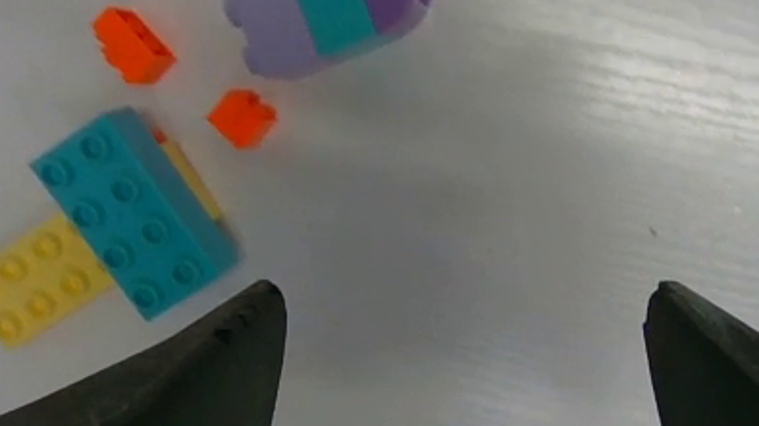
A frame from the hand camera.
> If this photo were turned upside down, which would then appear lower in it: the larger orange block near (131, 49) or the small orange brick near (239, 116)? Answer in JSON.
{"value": "the larger orange block"}
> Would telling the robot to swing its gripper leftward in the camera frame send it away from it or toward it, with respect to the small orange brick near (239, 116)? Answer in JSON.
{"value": "toward it"}
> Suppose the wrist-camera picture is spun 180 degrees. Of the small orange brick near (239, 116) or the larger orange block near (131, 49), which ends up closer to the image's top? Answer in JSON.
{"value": "the small orange brick"}
